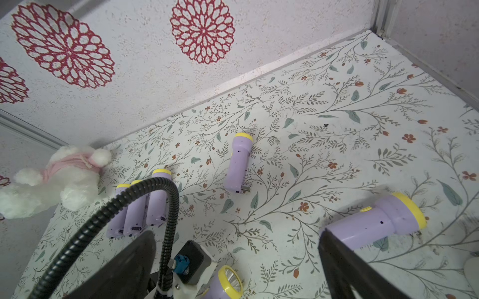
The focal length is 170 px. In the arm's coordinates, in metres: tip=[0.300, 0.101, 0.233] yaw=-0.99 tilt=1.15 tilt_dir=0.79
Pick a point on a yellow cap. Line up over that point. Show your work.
Yellow cap: pixel (406, 200)
Going straight down, the gripper lands at: (297, 267)
Offset right in the picture ≈ 0.153 m
Offset up in the picture ≈ 0.062 m
Picture right, in the arm's axes = (cos(yaw), sin(yaw)) = (cos(-0.99), sin(-0.99)) = (0.549, -0.836)
Picture up, in the arm's axes = (-sin(yaw), cos(yaw)) = (0.836, 0.549)
Move = offset right × picture right + offset up × picture up = 0.153 × (0.549, -0.836) + 0.062 × (0.836, 0.549) = (0.136, -0.094) m
New position = tip + move = (0.300, 0.101) + (0.136, -0.094) = (0.436, 0.007) m
Length of the move = √(0.136² + (-0.094)²) = 0.165 m
Lined up before the move (within 0.02 m)? 0.165 ≥ 0.02, so no
